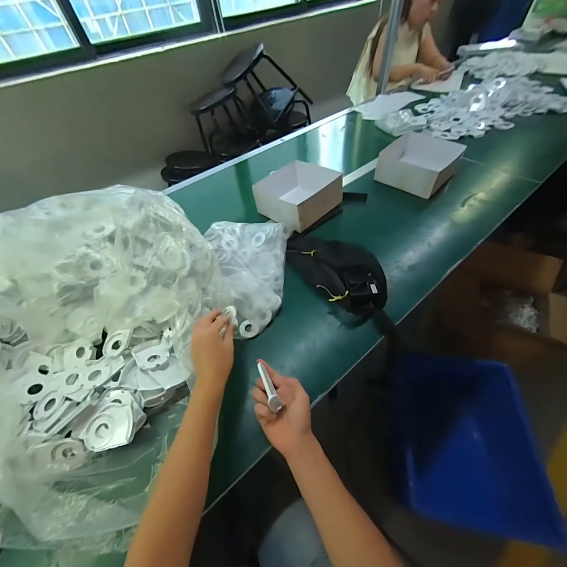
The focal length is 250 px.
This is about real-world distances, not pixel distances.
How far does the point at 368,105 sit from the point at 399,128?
46.0 cm

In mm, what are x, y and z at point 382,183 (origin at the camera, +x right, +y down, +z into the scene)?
(362, -363, 910)

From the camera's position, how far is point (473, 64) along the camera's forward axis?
158.4cm

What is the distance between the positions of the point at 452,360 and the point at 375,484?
67.2 cm

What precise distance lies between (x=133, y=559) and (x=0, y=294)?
556 millimetres

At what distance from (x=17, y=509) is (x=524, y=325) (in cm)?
179.9

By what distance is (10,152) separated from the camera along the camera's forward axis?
1.414m

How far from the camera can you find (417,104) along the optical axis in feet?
4.317

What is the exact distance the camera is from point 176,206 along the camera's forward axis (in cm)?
71.6

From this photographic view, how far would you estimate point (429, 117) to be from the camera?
3.918ft

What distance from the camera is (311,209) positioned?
2.395 ft

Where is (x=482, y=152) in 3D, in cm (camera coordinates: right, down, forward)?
(85.4, -56.1, 107.5)

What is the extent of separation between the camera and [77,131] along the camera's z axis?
1567 mm

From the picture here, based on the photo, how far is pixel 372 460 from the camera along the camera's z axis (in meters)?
0.979

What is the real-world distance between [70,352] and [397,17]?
1924 mm

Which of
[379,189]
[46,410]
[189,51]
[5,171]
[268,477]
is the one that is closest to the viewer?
[46,410]

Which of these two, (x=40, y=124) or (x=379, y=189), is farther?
(x=40, y=124)

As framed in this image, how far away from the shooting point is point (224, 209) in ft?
3.757

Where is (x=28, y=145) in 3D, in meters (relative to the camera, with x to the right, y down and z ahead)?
(-1.491, -0.809, 1.461)

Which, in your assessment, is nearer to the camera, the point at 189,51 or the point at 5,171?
the point at 5,171

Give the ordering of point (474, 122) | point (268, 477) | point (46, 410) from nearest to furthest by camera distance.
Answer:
point (46, 410)
point (268, 477)
point (474, 122)

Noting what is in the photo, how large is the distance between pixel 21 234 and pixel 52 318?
0.234m
